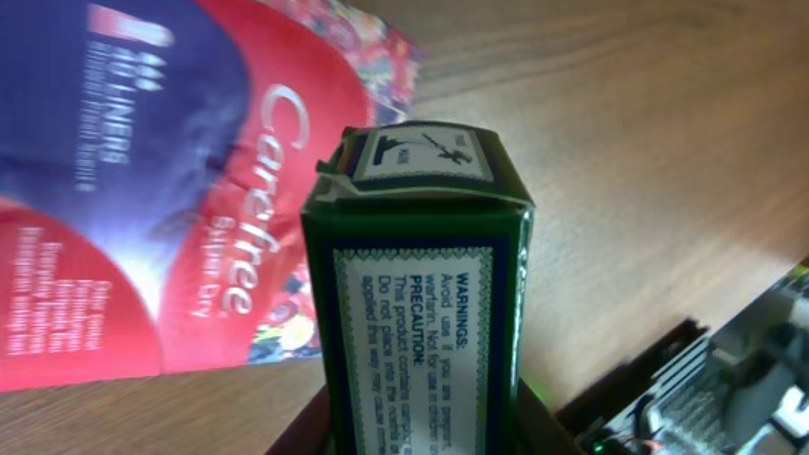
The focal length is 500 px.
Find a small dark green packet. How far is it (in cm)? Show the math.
Position in the image: (418, 209)
Endpoints: (316, 307), (521, 305)
Span in the image = sqrt((521 - 316)**2 + (307 - 305)**2) = 205 px
Real span ~ 2.6 cm
Depth = focal length * real span / span in the image = 500 * 2.6 / 205 = 6.3 cm
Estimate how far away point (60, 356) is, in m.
0.14
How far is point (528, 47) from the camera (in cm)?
26.7
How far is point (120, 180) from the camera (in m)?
0.13
